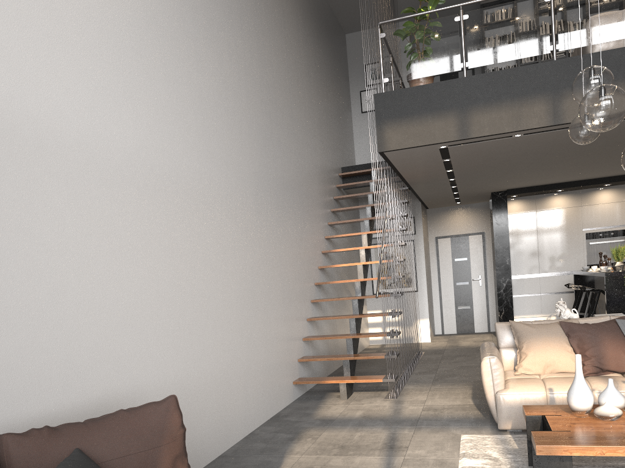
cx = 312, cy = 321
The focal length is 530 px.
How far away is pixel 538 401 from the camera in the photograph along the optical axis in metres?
4.18

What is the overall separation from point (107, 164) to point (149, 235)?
0.55 metres

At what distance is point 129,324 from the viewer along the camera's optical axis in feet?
11.0

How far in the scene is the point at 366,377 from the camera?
603 cm

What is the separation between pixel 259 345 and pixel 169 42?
2.73m

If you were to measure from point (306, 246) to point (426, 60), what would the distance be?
2.59 metres

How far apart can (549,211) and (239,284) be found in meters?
6.88

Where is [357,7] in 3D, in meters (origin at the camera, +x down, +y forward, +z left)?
(-5.37, 9.13, -0.77)

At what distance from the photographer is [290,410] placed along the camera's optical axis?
5708mm

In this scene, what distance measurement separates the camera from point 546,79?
5.10 m

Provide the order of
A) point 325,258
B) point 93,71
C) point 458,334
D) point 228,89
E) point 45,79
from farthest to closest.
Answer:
point 458,334 → point 325,258 → point 228,89 → point 93,71 → point 45,79

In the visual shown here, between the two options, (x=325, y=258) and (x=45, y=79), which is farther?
(x=325, y=258)

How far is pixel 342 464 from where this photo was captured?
12.8 ft

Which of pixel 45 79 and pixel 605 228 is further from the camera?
pixel 605 228

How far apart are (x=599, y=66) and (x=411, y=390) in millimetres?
3919

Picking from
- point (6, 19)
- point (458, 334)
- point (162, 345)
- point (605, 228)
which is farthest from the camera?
point (458, 334)

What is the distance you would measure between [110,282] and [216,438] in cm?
170

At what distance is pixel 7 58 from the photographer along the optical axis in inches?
101

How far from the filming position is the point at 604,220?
9267 mm

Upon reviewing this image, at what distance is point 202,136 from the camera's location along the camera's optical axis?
14.5ft

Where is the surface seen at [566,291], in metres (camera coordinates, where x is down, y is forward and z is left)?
(-0.52, 9.55, -4.53)

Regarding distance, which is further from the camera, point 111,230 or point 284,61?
point 284,61

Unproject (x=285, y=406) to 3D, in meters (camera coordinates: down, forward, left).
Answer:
(0.95, 5.88, 0.30)
